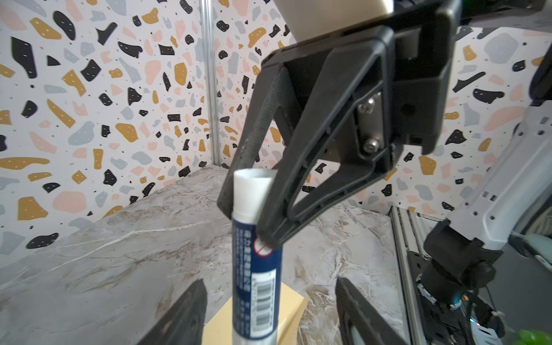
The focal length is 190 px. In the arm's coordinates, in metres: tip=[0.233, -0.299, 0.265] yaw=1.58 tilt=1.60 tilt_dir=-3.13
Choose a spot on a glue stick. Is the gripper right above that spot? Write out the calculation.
Glue stick: at (256, 269)
Spot straight below the gripper: (270, 293)
Error right in the image ~ -0.007 m
Error up in the image ~ -0.003 m
Image right, in the arm's axes = (cos(yaw), sin(yaw)) = (cos(1.58), sin(1.58)) = (-0.009, 1.000)
Image up, in the arm's axes = (-sin(yaw), cos(yaw)) = (-1.000, -0.009)
Move = error right * image right + error up * image up = -0.007 * (-0.009, 1.000) + (-0.003) * (-1.000, -0.009) = (0.003, -0.007) m
New position = tip + move = (0.233, -0.299) + (0.003, -0.007) = (0.236, -0.306) m
Distance to move = sqrt(0.003**2 + (-0.007)**2) = 0.008 m
Lined up (within 0.02 m)? 0.008 < 0.02, so yes
